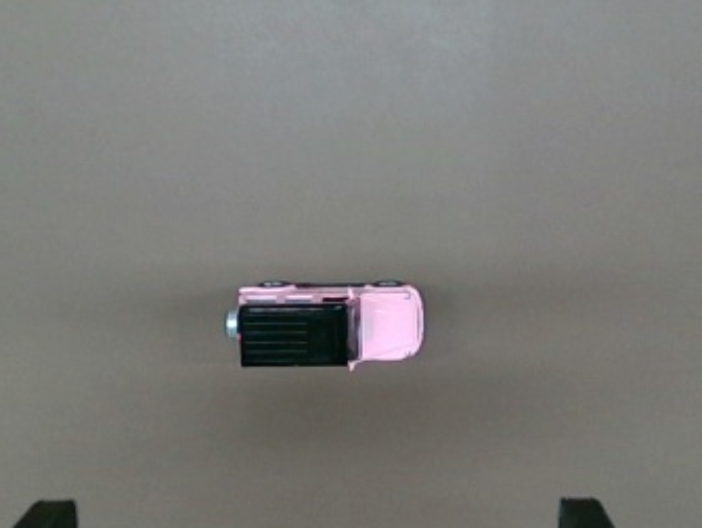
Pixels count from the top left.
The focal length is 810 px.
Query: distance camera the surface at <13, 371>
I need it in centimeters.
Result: About 59.5 cm
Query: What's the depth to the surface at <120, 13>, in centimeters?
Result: About 54.6 cm
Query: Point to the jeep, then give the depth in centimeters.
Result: <327, 327>, 53.0 cm
